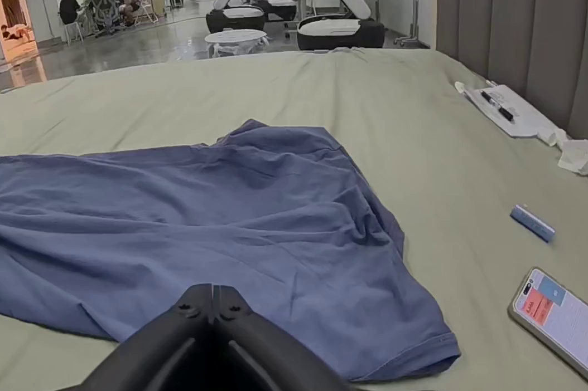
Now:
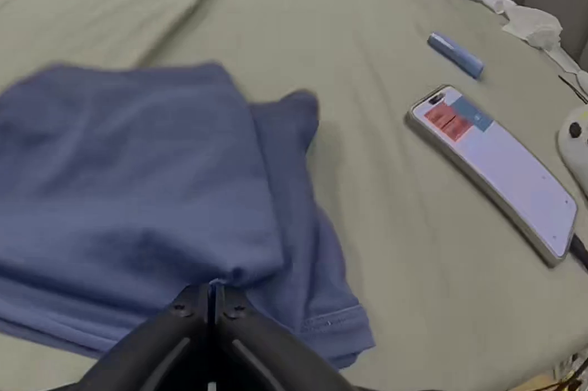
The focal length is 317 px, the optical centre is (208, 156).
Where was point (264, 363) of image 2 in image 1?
on the gripper
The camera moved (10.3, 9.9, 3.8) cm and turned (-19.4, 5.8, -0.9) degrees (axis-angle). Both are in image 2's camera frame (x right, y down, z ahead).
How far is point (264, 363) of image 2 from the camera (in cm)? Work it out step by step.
Match in image 1: it moves with the camera, so can't triangulate
Estimated depth ~ 6.5 cm
